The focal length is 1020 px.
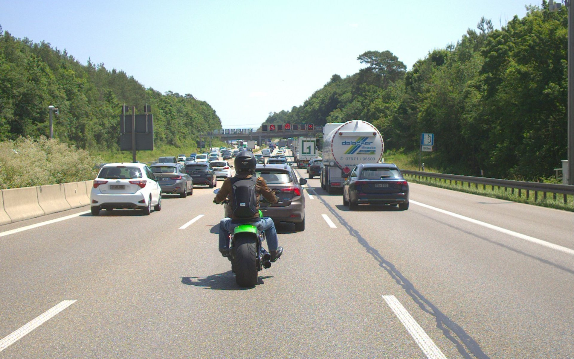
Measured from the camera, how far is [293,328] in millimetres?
9474

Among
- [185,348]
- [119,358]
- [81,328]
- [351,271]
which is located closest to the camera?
[119,358]

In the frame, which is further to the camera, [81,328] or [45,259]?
[45,259]

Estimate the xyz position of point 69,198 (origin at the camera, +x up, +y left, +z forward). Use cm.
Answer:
(-68, 662, 3146)

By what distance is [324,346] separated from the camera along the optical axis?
27.9ft

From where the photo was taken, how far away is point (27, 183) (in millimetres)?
27948

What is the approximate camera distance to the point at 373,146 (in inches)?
1797

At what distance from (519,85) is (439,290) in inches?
2297

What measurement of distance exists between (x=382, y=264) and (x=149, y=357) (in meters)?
7.61

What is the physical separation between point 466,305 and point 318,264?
170 inches

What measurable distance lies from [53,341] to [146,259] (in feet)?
23.5

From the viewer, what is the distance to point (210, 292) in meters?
11.9

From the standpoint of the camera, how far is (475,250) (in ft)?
58.4

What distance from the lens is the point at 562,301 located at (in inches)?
450

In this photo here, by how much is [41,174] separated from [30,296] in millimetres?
17350

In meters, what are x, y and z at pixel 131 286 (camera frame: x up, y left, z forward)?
(-1.34, 1.88, 12.52)

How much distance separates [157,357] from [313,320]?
2.22 metres

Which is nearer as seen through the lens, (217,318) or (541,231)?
(217,318)

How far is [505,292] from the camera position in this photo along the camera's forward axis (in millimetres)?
12188

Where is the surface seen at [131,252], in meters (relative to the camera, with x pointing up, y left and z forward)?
(-1.27, 2.56, 17.10)

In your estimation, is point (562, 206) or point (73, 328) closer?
point (73, 328)

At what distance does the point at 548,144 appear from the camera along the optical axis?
69160 millimetres

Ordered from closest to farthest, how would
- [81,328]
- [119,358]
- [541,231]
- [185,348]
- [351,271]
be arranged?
[119,358] < [185,348] < [81,328] < [351,271] < [541,231]
